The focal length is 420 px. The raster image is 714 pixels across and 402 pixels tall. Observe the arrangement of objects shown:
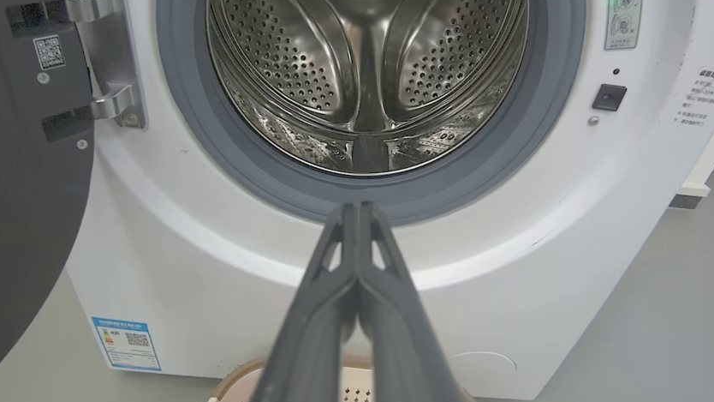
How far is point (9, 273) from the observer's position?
0.313 metres

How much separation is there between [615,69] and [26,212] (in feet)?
1.561

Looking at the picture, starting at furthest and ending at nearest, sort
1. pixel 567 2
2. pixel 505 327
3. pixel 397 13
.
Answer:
pixel 397 13, pixel 505 327, pixel 567 2

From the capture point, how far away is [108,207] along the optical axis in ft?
1.367

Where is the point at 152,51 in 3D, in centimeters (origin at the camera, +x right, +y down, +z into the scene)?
(-17.0, -12.5, 34.7)

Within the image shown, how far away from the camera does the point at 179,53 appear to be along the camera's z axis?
0.346 meters

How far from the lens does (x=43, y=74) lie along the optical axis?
28.2cm

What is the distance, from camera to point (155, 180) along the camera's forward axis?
420mm

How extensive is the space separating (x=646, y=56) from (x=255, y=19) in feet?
1.942

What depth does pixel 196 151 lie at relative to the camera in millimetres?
401

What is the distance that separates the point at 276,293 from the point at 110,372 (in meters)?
0.329

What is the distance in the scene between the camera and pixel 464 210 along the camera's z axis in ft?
1.426

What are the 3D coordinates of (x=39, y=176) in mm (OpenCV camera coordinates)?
(-233, -18, 307)

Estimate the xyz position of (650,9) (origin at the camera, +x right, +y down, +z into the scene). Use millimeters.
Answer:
(227, -149, 312)

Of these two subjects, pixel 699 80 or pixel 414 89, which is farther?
pixel 414 89

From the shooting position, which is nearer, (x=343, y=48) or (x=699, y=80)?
(x=699, y=80)

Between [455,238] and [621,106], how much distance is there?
20.0 centimetres

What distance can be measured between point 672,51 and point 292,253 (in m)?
0.397

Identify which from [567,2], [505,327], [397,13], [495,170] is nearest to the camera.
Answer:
[567,2]

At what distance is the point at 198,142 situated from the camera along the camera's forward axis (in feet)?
1.301

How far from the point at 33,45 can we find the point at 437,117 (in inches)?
24.44

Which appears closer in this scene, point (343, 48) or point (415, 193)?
point (415, 193)

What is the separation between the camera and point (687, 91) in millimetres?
330
